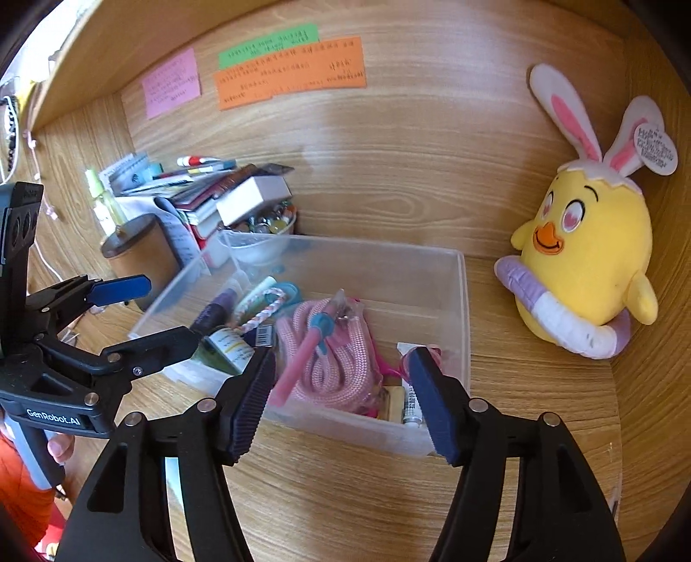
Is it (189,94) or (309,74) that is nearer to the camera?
(309,74)

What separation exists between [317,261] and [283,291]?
48 millimetres

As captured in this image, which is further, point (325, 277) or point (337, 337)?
point (325, 277)

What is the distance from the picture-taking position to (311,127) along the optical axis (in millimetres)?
283

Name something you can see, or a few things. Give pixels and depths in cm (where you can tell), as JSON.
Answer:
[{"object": "beige eraser", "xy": [395, 404], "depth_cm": 17.4}, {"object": "yellow chick plush", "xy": [592, 260]}, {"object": "clear plastic bin", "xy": [464, 303]}]

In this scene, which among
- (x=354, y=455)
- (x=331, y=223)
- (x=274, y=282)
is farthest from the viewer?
(x=331, y=223)

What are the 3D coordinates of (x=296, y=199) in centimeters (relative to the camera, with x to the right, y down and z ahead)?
(-6.0, -12.3, 35.7)

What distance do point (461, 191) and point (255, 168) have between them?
0.845ft

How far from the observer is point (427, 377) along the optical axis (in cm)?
9.0

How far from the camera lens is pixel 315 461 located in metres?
0.170

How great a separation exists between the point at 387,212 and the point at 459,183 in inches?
3.92

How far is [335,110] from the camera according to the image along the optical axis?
0.260 meters

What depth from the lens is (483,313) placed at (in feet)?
0.838

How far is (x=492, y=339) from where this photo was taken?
0.230 meters

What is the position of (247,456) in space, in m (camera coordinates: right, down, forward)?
(-0.073, 0.134, 0.173)

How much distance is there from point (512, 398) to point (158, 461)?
0.800 ft

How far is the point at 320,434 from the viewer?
0.181 metres

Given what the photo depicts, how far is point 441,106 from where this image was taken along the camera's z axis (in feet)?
0.724
